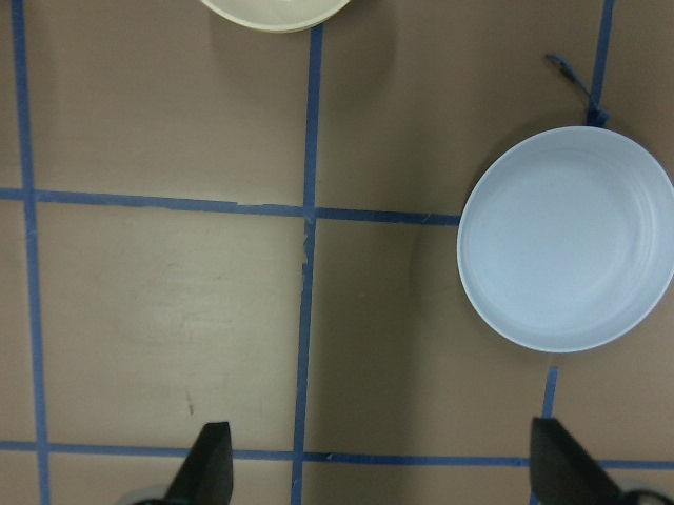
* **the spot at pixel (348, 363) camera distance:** 46 cm
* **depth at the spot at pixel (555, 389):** 48 cm
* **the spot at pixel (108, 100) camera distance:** 41 cm
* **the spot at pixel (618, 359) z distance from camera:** 48 cm
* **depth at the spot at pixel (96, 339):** 45 cm
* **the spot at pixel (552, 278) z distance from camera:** 45 cm
